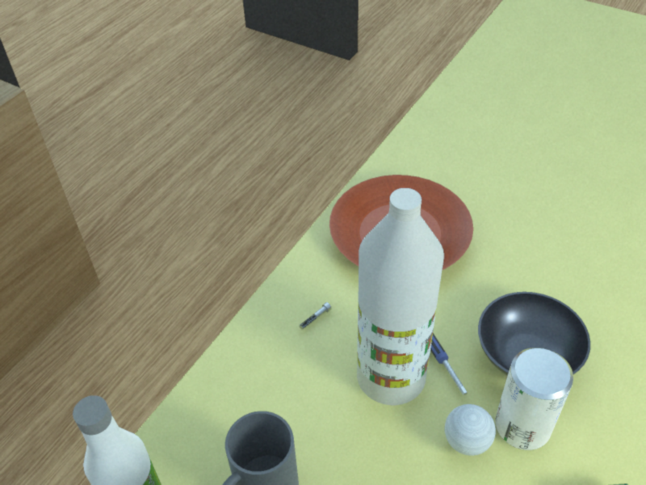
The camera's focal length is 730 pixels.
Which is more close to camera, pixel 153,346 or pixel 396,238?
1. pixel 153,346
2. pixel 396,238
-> 2
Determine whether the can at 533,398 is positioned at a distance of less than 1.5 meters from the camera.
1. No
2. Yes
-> 2
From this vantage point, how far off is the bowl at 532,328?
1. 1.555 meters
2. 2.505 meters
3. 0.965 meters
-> 3
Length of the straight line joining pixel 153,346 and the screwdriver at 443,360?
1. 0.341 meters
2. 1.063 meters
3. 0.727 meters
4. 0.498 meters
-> 2
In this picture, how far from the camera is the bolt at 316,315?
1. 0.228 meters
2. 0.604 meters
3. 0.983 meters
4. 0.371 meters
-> 3
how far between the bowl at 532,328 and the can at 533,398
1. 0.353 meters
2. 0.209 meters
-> 2
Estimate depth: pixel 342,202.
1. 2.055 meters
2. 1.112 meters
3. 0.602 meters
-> 2
